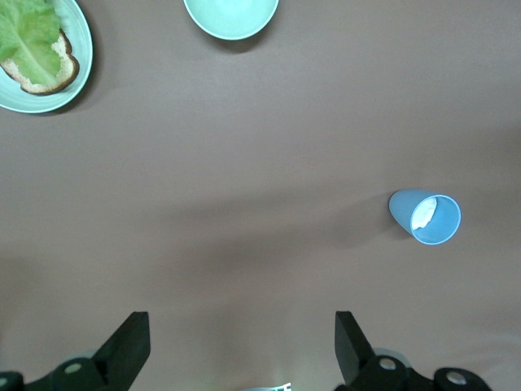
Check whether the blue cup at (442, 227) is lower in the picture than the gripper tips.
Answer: No.
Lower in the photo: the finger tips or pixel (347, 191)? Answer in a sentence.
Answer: The finger tips are lower in the photo.
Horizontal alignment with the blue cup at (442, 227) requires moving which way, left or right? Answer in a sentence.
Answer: The side of the gripper that the blue cup at (442, 227) is on is the right.
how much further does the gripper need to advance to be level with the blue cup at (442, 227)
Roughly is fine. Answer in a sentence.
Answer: Along the tool axis, the blue cup at (442, 227) sits beyond the tool tip by 34 cm.
